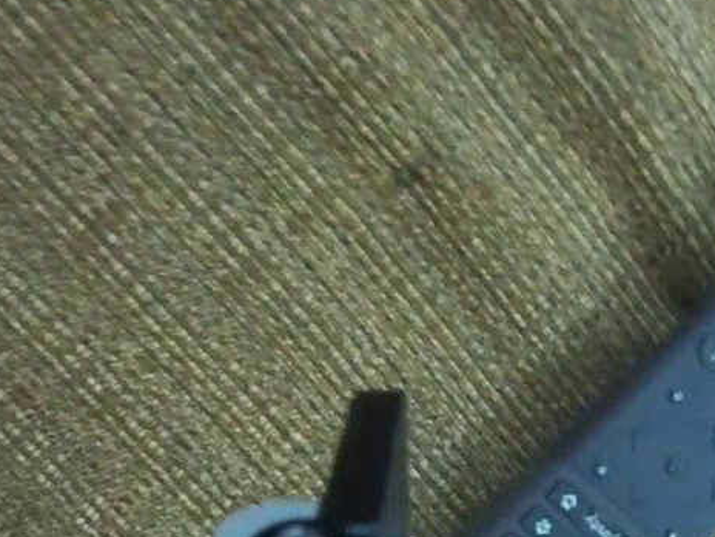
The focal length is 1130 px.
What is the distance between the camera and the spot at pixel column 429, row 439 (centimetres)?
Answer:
28.1 centimetres.
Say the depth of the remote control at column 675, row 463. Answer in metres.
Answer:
0.266 metres.
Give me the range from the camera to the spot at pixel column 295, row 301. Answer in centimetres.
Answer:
27.5 centimetres.
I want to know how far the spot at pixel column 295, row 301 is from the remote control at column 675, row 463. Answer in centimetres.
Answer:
10.0 centimetres.
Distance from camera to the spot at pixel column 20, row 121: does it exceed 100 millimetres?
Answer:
Yes.
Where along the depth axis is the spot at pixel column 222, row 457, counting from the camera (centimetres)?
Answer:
28.3 centimetres.
